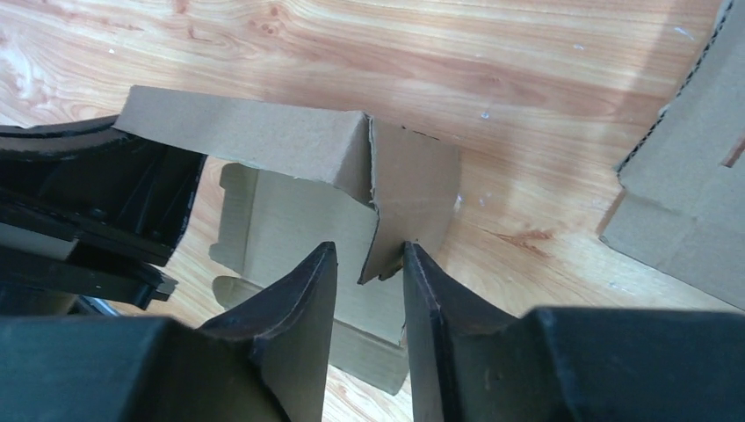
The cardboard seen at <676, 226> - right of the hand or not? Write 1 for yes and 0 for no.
1

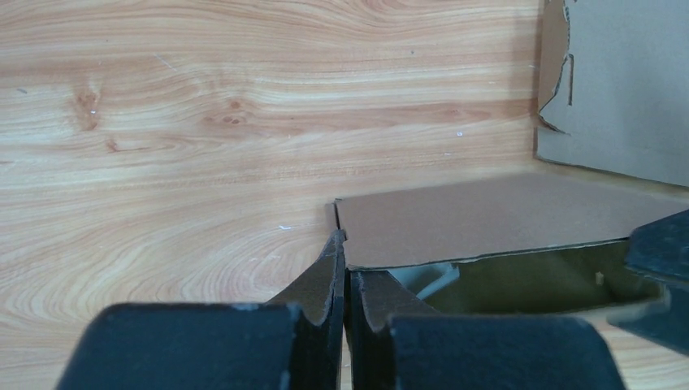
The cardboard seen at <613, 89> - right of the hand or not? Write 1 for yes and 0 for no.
1

